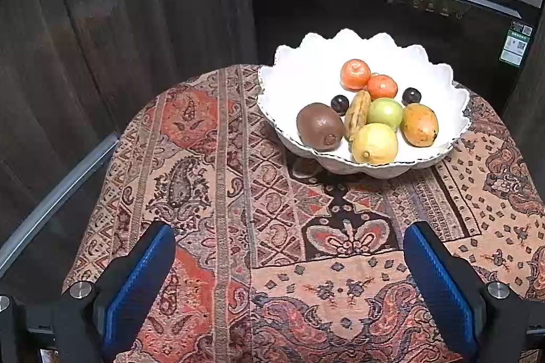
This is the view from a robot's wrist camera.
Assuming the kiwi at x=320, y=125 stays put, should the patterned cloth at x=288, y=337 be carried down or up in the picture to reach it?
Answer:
up
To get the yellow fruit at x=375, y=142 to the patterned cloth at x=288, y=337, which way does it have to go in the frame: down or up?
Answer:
down
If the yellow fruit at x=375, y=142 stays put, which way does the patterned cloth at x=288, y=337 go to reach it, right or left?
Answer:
right
